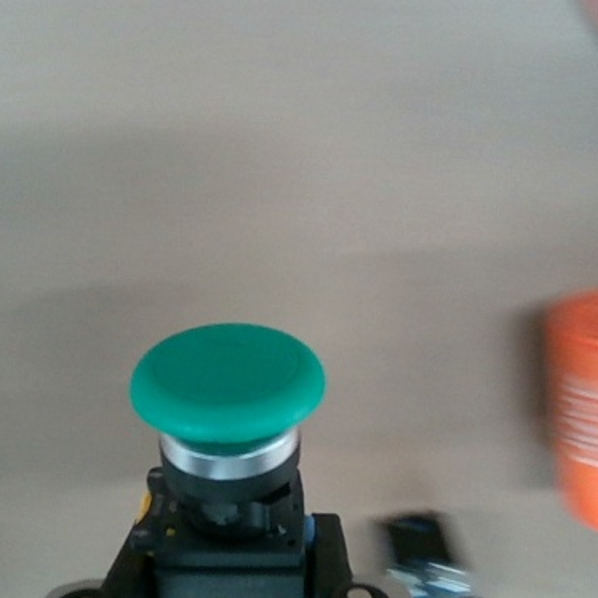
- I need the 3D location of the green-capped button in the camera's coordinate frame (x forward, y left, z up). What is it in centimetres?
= (12.2, 1.1, -1.4)
